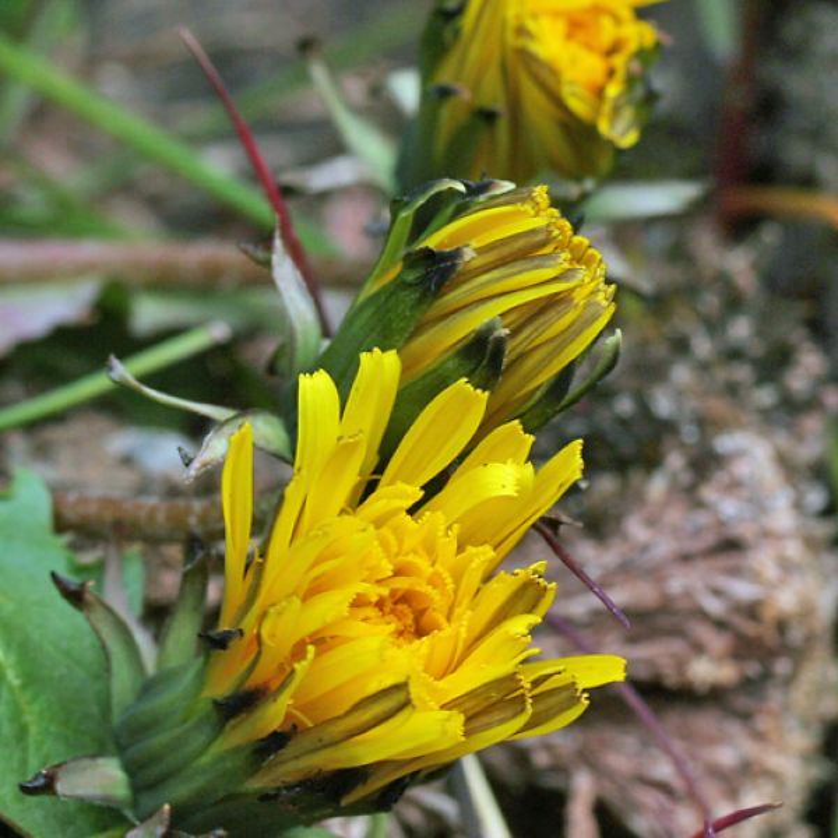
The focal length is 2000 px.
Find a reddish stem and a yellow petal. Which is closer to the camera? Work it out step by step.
Reddish stem: pixel (260, 172), depth ~ 13.0 cm
Yellow petal: pixel (236, 518), depth ~ 10.3 cm
Comparison: 10.3 < 13.0
Closer: yellow petal
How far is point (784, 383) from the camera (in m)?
0.166
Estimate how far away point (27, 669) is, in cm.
11.6
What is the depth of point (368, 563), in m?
0.101
